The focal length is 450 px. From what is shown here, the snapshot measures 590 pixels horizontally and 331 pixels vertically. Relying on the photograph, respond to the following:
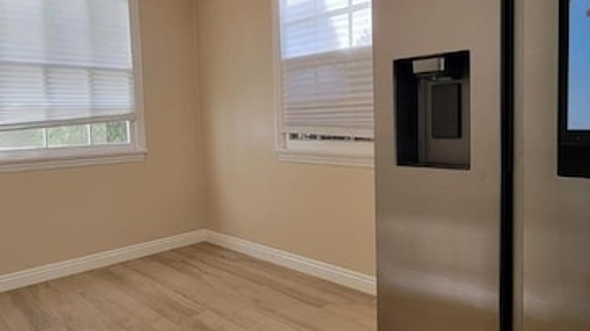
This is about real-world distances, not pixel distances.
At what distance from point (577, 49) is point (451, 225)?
22.2 inches

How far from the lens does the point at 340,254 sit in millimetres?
2935

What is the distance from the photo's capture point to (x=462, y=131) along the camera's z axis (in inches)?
52.0

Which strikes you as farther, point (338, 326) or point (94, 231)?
point (94, 231)

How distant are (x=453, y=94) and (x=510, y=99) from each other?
23 cm

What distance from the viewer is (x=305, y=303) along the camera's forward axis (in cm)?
267

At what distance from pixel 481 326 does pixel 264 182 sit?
7.77ft

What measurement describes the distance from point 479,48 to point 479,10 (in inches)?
3.9

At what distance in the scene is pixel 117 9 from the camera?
11.2 feet

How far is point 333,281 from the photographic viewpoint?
9.79ft

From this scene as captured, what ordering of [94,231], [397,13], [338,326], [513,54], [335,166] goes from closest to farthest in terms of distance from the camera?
[513,54]
[397,13]
[338,326]
[335,166]
[94,231]

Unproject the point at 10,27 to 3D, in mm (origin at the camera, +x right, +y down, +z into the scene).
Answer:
(-1838, -906, 2958)

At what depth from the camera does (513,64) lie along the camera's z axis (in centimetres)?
110

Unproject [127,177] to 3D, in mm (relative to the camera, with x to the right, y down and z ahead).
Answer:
(-1306, 88, 3578)

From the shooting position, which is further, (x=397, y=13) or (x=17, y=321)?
(x=17, y=321)

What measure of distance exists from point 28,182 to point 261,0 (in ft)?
6.73

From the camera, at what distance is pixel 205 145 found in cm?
401

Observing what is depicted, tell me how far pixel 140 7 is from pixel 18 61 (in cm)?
97

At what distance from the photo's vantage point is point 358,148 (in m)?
2.77

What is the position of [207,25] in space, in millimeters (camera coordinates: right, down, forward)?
(-736, -1199, 3783)

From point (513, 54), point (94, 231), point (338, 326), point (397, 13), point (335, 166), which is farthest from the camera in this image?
point (94, 231)

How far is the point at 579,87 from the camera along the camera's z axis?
3.23 feet

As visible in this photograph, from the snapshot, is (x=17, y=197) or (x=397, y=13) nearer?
(x=397, y=13)
